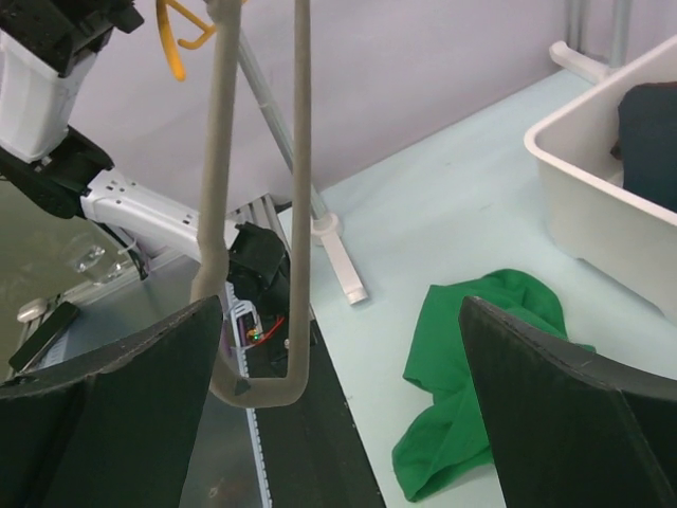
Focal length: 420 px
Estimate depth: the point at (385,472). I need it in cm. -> 44.5 centimetres.
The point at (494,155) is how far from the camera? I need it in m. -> 0.729 metres.
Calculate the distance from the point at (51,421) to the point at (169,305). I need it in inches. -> 29.7 inches.
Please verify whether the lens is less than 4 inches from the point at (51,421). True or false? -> True.
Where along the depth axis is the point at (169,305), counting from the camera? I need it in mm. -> 763 millimetres.
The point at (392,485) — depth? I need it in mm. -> 434 millimetres.
